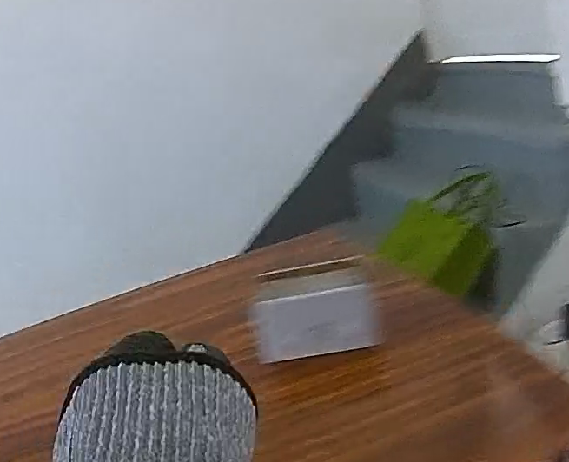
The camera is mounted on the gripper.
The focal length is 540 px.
How far into the scene is the spot at <434, 80>, counting from the camera?
=> About 2.03 m.
What's the distance from my viewpoint to the spot at <16, 72>?
=> About 1.63 m.
hey which is further back, the spot at <275, 435> or the spot at <141, 155>
=> The spot at <141, 155>.
Please tell me whether the spot at <5, 118> or the spot at <479, 380> is farther from the camera.
=> The spot at <5, 118>.
Depth to the spot at <41, 186>, please.
=> About 1.74 m.
What's the straight distance from the spot at <16, 72> over to the spot at <5, 118>?
=> About 0.17 m.
How far off is the spot at <275, 435> from the spot at <141, 155>?
=> About 1.59 m.
